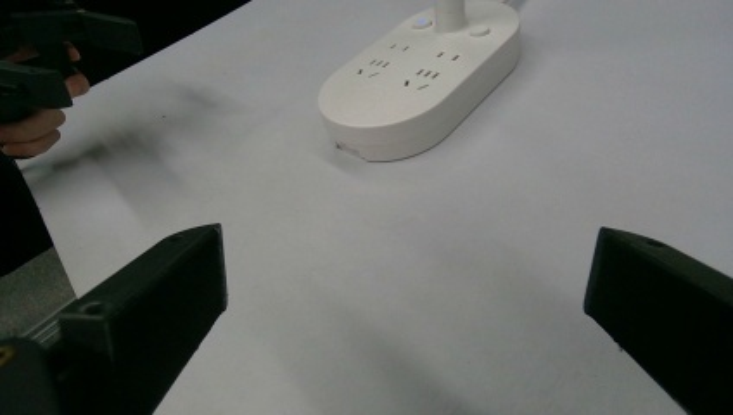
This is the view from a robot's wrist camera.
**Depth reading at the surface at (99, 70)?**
59.6 centimeters

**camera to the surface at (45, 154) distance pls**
38.6 centimeters

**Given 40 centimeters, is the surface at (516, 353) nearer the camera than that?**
Yes

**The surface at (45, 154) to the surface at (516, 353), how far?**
47.1 centimeters

